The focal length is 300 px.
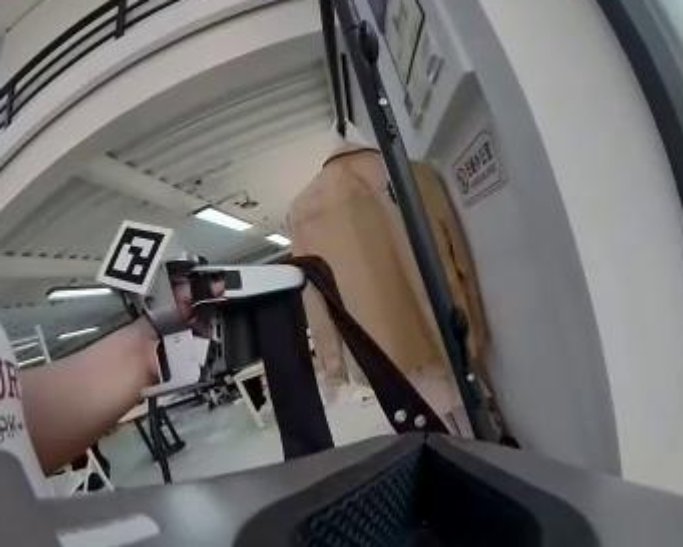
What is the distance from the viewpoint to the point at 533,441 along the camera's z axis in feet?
2.418

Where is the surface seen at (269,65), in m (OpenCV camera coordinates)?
(-0.471, -1.179, 1.616)

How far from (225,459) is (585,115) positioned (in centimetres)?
407.6

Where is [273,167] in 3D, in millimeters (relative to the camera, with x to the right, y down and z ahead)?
(-822, -1224, 3567)

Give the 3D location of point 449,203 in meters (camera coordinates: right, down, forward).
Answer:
(0.303, -0.207, 0.823)

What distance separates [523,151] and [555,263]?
170 mm

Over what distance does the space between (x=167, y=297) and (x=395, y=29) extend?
789mm

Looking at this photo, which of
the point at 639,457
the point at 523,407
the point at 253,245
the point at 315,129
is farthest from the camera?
the point at 253,245

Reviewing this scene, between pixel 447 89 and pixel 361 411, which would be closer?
pixel 447 89

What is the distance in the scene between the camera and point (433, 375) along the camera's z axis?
1025 millimetres

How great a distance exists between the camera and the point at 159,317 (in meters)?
0.259

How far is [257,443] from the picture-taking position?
333.0cm

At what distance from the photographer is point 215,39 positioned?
148.7 centimetres

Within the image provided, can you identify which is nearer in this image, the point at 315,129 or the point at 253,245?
the point at 315,129

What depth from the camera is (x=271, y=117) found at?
2.586 m

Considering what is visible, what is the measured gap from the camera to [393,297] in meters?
0.893

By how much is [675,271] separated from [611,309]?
0.161 m

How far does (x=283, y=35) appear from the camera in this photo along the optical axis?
4.776 ft

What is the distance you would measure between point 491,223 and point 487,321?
370mm

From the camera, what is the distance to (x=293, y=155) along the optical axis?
3420 millimetres

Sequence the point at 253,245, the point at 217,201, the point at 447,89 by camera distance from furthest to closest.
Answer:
the point at 253,245 → the point at 217,201 → the point at 447,89

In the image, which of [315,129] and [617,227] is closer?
[617,227]

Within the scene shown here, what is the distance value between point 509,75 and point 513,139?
9.1 cm
